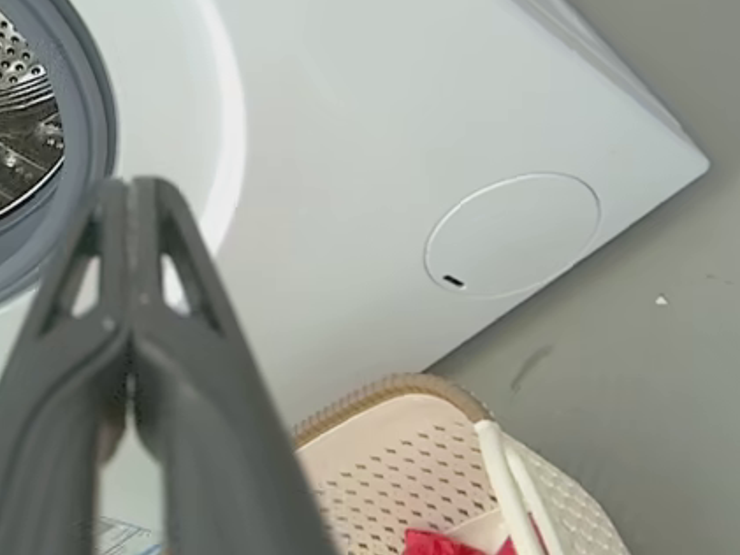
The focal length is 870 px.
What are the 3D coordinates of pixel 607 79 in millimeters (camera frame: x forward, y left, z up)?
(545, -132, 115)

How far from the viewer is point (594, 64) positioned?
1.765 feet

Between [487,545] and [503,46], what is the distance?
0.335m

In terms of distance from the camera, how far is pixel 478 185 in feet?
1.886

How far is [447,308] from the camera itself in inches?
25.81

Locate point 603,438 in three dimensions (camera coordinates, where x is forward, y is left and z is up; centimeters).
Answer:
(63.8, -14.2, -10.0)

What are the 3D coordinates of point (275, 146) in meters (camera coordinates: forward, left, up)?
(0.510, 0.054, 0.076)

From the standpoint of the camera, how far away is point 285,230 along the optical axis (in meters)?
0.562

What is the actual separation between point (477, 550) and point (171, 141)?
1.131ft

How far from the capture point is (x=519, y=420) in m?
0.678

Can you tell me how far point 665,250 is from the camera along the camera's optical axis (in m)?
0.658

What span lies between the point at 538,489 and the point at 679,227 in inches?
10.03

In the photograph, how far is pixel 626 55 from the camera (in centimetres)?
73.7

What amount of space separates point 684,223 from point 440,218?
0.172 m

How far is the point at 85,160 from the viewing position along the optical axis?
49.6 cm

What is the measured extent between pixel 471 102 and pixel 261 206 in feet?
0.447

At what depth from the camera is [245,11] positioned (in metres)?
0.439

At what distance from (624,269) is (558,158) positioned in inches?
5.02
